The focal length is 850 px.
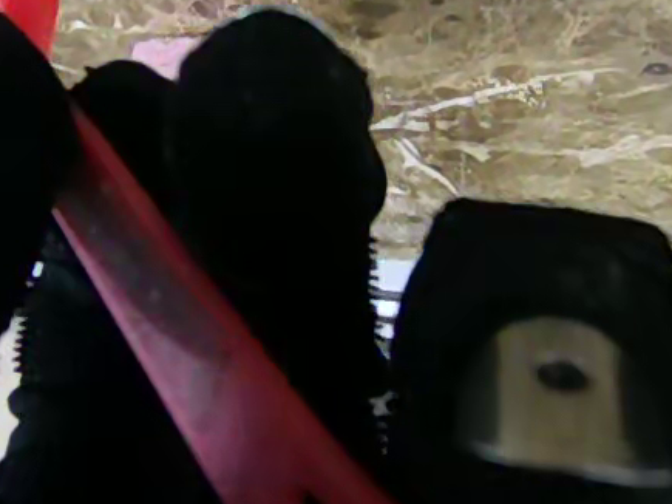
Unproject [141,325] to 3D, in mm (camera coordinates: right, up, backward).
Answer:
(-19, -7, -82)

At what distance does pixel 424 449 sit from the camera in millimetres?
64

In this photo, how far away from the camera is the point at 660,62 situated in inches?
12.94

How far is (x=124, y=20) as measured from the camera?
366 millimetres

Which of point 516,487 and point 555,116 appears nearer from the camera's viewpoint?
point 516,487

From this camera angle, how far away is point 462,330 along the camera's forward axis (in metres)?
0.07

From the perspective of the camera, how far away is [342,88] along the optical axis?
0.277 feet

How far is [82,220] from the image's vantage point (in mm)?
90

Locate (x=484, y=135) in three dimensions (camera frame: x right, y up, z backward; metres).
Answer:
(0.070, 0.056, -0.409)

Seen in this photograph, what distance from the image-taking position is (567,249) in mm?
68

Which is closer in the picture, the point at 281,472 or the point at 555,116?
the point at 281,472

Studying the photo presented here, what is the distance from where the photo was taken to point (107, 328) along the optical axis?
9.8 cm

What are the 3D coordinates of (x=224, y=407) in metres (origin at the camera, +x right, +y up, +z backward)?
(-0.010, -0.013, -0.073)

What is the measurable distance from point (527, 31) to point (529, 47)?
0.01 m

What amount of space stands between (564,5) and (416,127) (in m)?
0.12

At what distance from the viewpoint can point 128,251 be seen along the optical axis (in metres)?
0.08

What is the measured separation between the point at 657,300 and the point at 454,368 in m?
0.02

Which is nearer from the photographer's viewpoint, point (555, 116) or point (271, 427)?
point (271, 427)

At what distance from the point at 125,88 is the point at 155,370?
0.124ft

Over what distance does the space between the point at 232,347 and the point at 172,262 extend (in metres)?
0.01
